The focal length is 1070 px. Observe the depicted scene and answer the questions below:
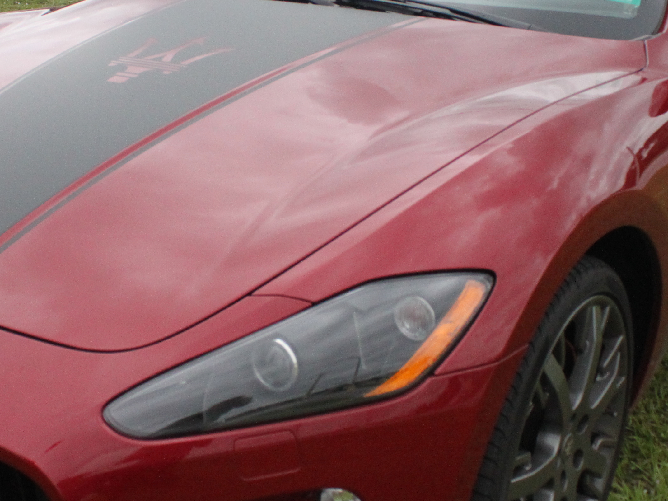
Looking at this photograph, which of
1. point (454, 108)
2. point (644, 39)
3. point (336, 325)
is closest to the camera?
point (336, 325)

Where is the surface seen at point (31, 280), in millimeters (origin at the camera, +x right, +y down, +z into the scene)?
(-466, 47, 1629)

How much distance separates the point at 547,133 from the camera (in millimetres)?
1890

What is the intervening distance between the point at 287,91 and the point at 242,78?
0.12 metres

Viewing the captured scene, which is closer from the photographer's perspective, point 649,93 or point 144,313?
point 144,313

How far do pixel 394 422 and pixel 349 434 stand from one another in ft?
0.23

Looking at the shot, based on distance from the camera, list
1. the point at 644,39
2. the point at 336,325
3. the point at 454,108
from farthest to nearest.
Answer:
the point at 644,39 > the point at 454,108 > the point at 336,325

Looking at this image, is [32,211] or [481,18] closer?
[32,211]

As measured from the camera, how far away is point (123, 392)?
1.47 m

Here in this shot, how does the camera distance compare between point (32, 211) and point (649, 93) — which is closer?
point (32, 211)

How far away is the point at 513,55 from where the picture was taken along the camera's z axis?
223 centimetres

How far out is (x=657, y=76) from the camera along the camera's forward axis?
2.23 metres

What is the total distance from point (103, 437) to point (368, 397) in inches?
14.5

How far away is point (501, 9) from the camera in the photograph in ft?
8.11

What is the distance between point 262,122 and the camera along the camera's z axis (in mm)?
1990

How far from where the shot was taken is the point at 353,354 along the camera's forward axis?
1.51 meters

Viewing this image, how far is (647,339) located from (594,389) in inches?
12.9

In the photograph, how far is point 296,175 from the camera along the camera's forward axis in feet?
5.92

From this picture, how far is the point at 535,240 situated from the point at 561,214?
0.30 ft

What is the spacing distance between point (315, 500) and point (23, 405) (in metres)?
0.43

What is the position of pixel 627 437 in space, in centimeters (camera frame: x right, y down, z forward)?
(69, 44, 256)

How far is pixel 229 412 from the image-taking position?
146 cm

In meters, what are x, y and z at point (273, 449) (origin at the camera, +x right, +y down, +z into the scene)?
(-0.08, 0.27, 1.47)
